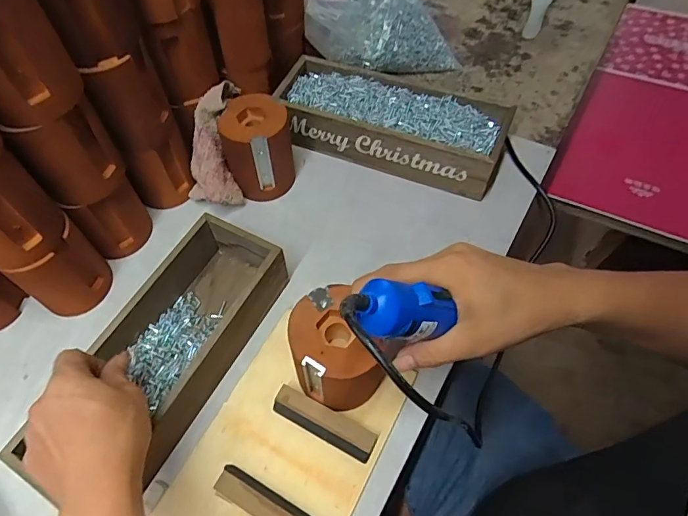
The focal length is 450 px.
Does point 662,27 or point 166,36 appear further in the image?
point 662,27

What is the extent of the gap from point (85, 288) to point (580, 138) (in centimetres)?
88.5

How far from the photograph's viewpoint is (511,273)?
33.1 cm

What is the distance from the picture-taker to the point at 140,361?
41.8 centimetres

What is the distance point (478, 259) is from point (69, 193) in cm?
37.2

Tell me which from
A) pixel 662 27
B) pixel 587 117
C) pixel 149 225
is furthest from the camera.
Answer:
pixel 662 27

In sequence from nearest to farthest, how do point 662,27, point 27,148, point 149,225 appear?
point 27,148 < point 149,225 < point 662,27

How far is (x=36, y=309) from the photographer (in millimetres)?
468

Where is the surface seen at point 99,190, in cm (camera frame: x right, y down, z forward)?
(-24.2, -6.7, 42.2)

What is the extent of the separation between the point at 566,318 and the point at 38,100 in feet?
1.387

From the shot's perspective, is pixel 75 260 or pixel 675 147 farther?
pixel 675 147

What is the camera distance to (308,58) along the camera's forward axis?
0.599 meters

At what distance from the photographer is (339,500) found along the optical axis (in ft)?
1.231

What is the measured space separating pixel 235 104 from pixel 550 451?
1.668 ft

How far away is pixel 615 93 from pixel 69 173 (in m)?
1.012

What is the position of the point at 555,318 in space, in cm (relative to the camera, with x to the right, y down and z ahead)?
(14.2, 4.1, 32.3)

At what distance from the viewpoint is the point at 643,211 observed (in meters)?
0.865

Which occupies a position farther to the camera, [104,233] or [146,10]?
[104,233]

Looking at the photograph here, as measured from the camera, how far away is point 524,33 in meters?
0.716

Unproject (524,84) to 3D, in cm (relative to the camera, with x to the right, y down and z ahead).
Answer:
(25.2, -24.6, 67.2)

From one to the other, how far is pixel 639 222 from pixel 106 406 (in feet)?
2.975

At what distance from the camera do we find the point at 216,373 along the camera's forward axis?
396 mm

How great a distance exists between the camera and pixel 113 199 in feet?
1.477
